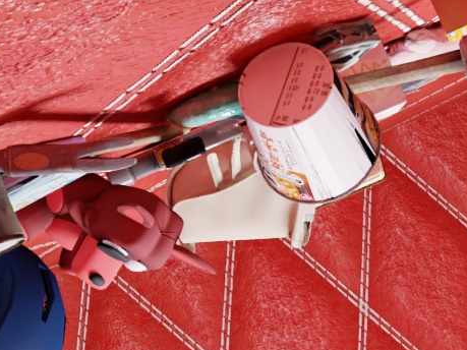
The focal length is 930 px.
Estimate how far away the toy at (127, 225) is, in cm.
100.3
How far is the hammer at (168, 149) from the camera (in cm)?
99.3
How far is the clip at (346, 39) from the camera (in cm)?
86.1
